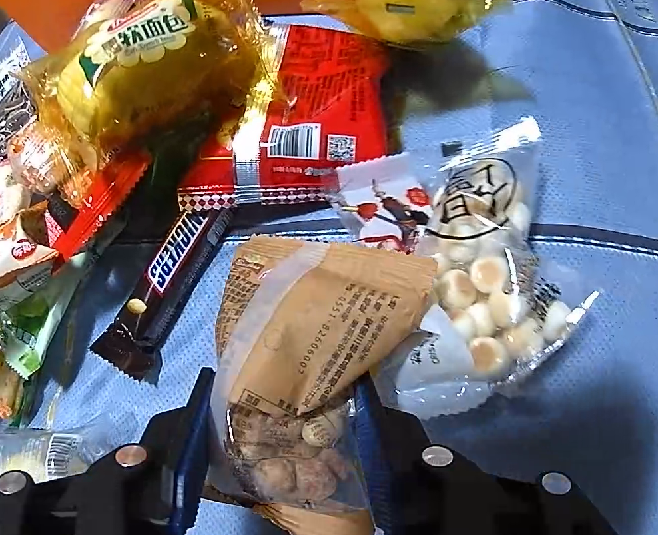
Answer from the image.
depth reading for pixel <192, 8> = 4.7 in.
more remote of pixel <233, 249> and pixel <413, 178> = Pixel <233, 249>.
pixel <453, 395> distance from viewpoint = 4.5 in.
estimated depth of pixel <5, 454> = 5.0 in.
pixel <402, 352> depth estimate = 4.4 in.
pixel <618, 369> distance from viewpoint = 5.1 in.
